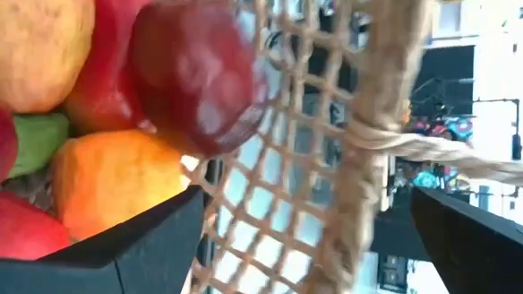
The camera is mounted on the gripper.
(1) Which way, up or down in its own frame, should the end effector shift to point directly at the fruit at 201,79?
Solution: up
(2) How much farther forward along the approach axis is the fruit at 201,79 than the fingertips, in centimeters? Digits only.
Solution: 5.5
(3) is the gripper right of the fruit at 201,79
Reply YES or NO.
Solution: YES
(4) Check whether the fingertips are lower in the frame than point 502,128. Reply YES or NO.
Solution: YES
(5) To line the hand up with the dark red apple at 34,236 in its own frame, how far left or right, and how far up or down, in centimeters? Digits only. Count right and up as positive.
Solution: -12.3, -2.7
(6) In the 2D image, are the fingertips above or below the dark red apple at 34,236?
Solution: above
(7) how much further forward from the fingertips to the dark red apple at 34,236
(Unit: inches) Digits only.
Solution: 0.4
